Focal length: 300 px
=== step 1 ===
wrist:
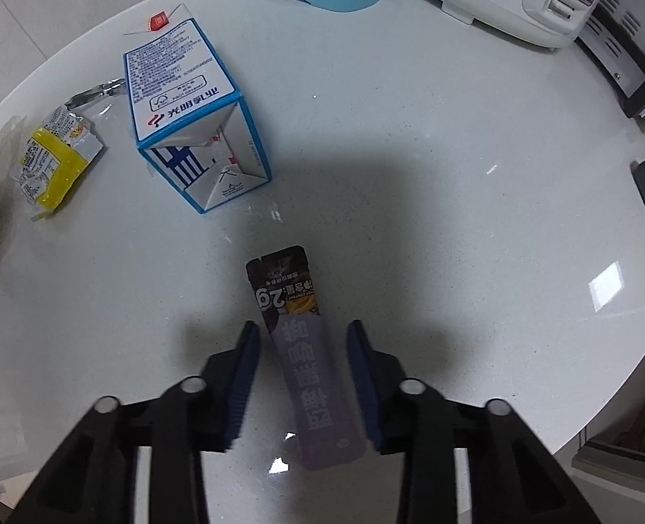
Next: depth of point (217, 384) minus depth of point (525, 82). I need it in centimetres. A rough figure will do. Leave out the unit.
-10
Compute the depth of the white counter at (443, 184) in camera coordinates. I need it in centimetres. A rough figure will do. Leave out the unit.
15
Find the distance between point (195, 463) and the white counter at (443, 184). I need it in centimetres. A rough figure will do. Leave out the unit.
16
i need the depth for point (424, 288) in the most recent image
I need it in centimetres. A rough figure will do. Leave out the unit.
14
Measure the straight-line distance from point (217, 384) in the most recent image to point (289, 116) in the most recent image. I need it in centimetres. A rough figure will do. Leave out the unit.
15
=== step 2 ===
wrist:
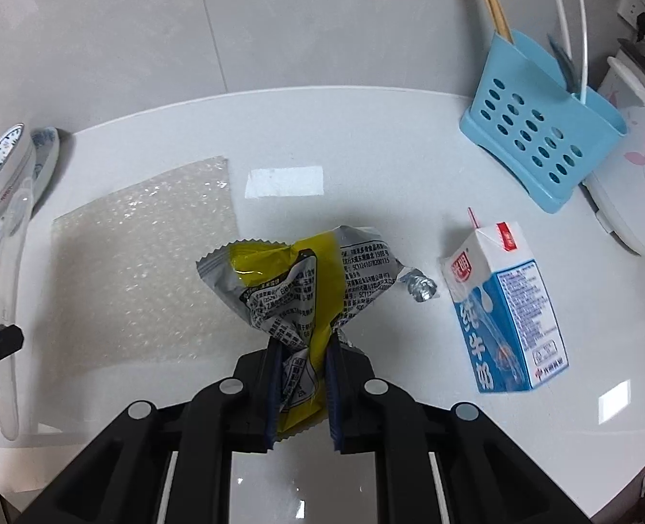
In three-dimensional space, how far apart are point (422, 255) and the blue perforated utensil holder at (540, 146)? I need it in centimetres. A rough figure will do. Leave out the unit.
17
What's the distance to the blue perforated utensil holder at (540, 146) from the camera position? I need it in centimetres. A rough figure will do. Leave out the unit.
22
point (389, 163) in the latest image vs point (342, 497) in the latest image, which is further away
point (389, 163) in the latest image
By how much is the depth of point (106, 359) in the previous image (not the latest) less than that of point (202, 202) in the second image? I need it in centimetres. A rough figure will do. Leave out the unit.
13
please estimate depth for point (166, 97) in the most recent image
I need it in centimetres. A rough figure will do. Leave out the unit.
30
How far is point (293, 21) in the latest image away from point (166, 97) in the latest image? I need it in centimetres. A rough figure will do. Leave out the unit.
19
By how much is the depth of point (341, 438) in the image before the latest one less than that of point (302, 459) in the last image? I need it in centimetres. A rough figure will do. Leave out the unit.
5
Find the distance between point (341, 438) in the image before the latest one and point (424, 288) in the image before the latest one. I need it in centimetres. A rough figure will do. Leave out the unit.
8
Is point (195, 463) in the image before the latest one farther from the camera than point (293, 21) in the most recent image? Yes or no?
No.
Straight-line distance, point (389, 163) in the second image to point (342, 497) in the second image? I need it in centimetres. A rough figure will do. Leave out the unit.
29
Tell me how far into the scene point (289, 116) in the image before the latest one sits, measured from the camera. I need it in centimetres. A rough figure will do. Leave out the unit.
16
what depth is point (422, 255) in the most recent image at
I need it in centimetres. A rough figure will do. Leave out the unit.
23
